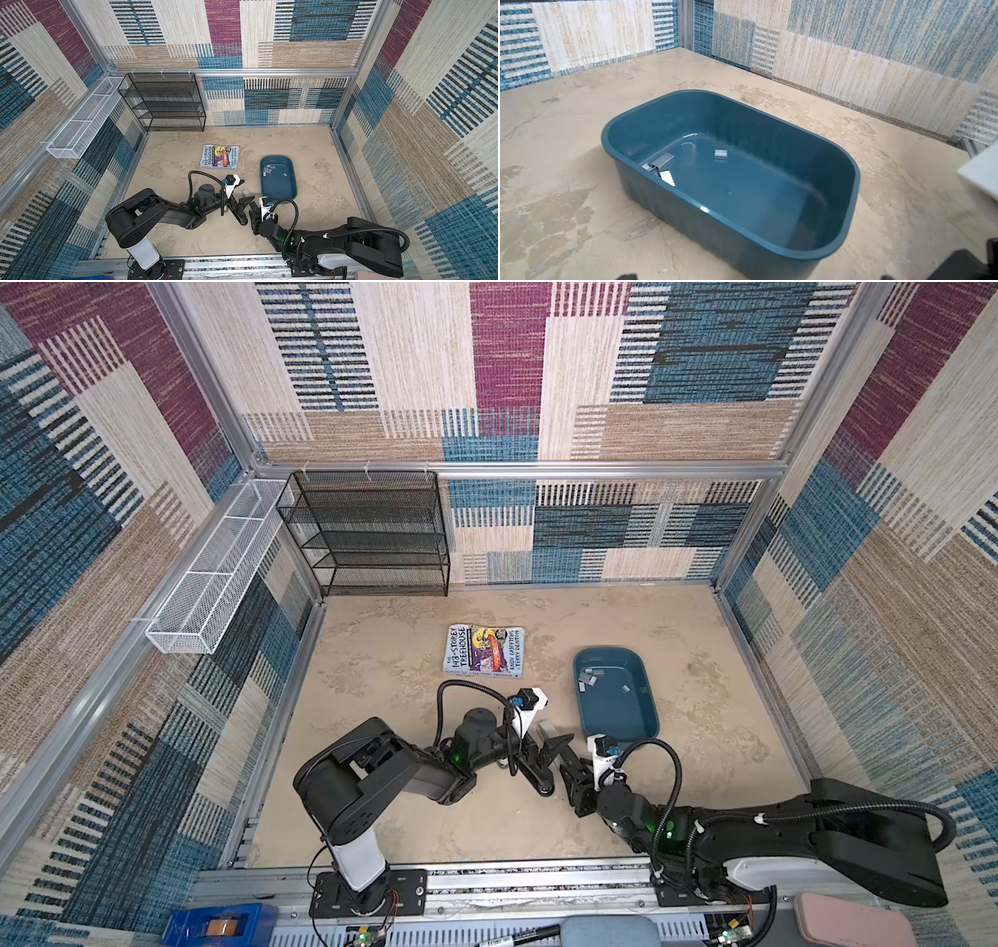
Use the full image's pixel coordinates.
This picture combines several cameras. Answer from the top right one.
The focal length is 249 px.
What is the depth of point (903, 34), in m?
0.497
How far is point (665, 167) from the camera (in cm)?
30.5
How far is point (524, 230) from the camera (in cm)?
21.9
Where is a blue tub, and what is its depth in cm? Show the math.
Position in the image: (760, 208)
Edges: (688, 237), (770, 115)
Apparent size = √((770 - 688)² + (237 - 115)²) = 147 px
Actual size ≈ 16.3 cm
Depth = focal length · actual size / apparent size = 249 · 16.3 / 147 = 27.6 cm
